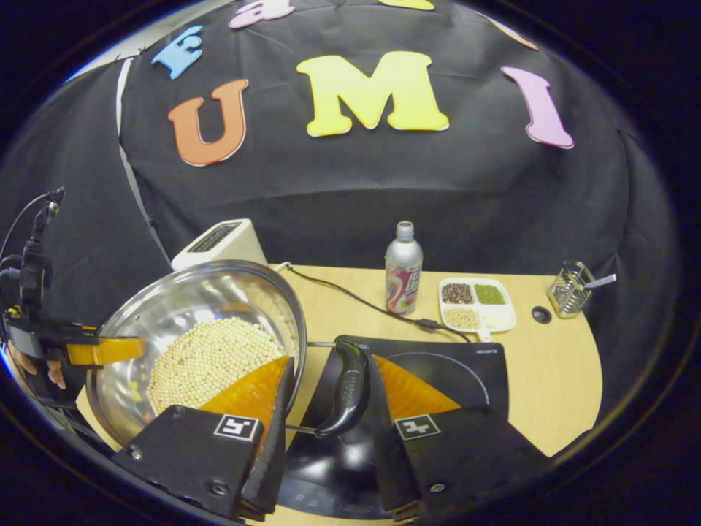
In reality, the bottle is 0.062m wide.
The camera is separated from the pot by 0.287m.
Looking at the divided bean tray and the black induction cooktop, what sits nearer the lens is the black induction cooktop.
